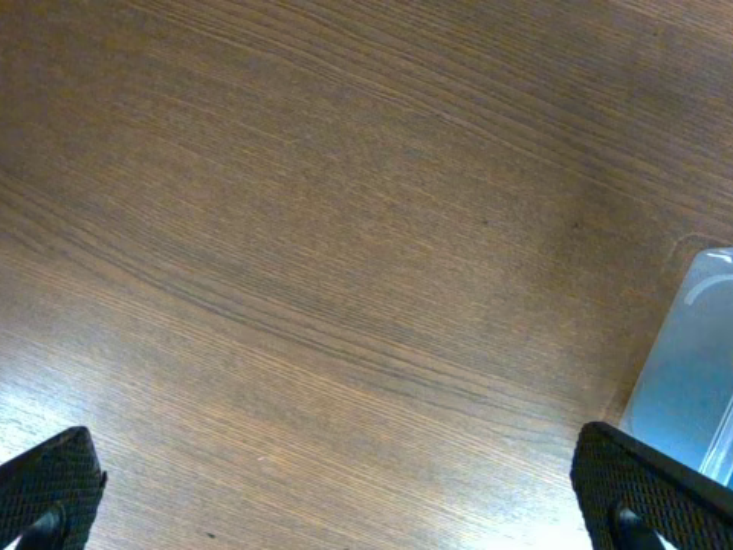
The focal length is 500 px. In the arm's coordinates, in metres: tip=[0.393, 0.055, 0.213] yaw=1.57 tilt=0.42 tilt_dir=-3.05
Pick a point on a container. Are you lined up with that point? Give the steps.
Container: pixel (729, 404)
Going straight down, the gripper lands at: (353, 314)
Error right in the image ~ 0.161 m
Error up in the image ~ -0.024 m
Image right, in the arm's axes = (cos(yaw), sin(yaw)) = (cos(1.57), sin(1.57)) = (0.001, 1.000)
Image up, in the arm's axes = (-sin(yaw), cos(yaw)) = (-1.000, 0.001)
Move = error right * image right + error up * image up = 0.161 * (0.001, 1.000) + (-0.024) * (-1.000, 0.001) = (0.024, 0.161) m
Target = tip + move = (0.393, 0.055) + (0.024, 0.161) = (0.417, 0.216) m
Length of the move = sqrt(0.024**2 + 0.161**2) = 0.163 m
Lined up (within 0.02 m)? 0.163 >= 0.02, so no
